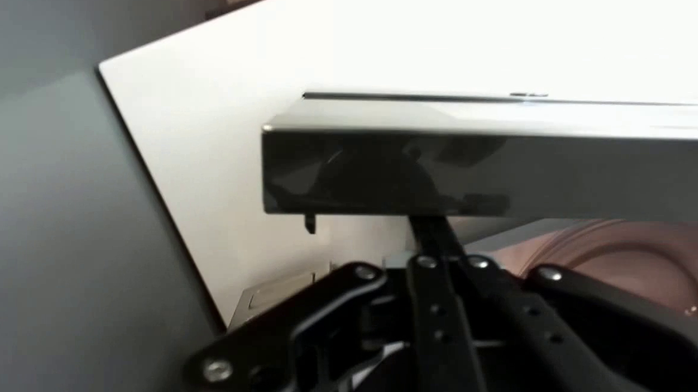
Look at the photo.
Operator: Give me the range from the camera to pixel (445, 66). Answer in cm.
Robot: 42.9 centimetres.
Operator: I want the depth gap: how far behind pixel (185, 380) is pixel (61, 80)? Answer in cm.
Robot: 28.0 centimetres.
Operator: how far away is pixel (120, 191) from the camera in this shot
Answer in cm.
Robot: 39.7 centimetres.
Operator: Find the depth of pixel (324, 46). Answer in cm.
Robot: 42.0 centimetres.
